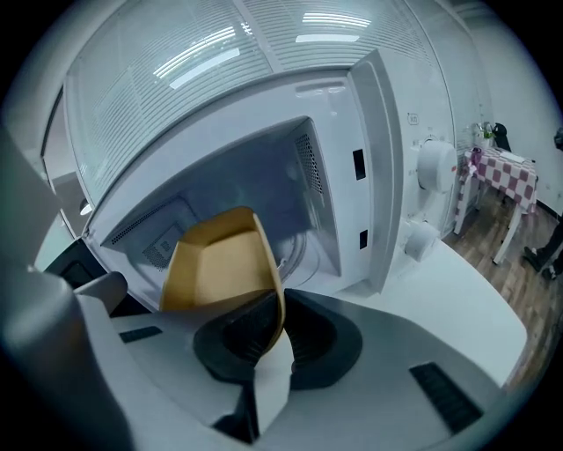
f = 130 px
Q: How much distance separates the camera from the white microwave @ (377, 158)? Measure in cm. Write numbers in words.
A: Eight centimetres.
Q: Need to know how much deeper the point at (229, 192) is than the point at (348, 214). Measure in cm. Write numbers in words.
A: Twenty-three centimetres.
Q: Please compute the straight-line distance between the point at (218, 135) and the white microwave @ (377, 158). Measure in cm. Write numbers in words.
A: Eleven centimetres.
Q: Roughly how far is the tan paper container @ (220, 263) from the point at (348, 214) in the actual scene? Measure in cm. Write numbers in words.
A: Sixteen centimetres.
Q: depth of the tan paper container @ (220, 263)
Measure in cm. Write numbers in words.
A: Sixteen centimetres.
Q: Of the two, the point at (268, 121) and the point at (221, 219), which is closest to the camera?
A: The point at (268, 121).
Q: For this image, determine the depth of the point at (397, 270). Measure in cm. Write numbers in words.
A: Thirteen centimetres.
Q: How much is the distance from the point at (317, 166) to the point at (397, 270)? Measure in cm. Write numbers in words.
A: Sixteen centimetres.
